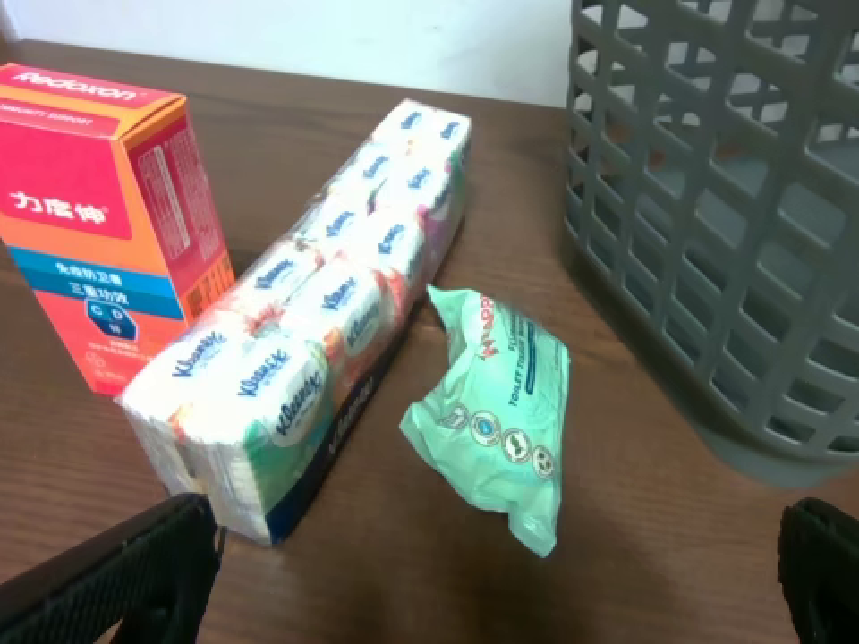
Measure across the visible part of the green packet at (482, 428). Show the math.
Actual span ≈ 9.4 cm
Edge pixels: (477, 508), (491, 299)
Apparent span = √((491 − 477)² + (508 − 299)²) = 209 px
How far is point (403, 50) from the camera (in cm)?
56.4
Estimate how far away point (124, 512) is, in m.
0.238
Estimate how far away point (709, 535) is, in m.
0.256
